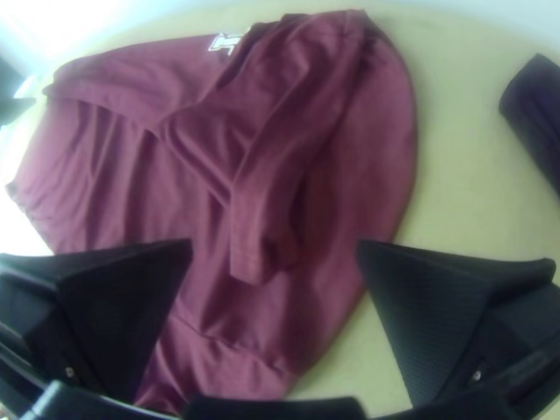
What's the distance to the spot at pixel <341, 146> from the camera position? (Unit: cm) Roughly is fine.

21 centimeters.

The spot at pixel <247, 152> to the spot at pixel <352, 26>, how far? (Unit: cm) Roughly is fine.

18 centimeters.

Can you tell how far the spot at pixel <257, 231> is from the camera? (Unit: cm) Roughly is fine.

17 centimeters.

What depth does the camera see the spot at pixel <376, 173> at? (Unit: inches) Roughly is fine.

8 inches.

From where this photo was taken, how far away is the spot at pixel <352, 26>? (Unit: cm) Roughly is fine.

22 centimeters.

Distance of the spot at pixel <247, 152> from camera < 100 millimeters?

No.

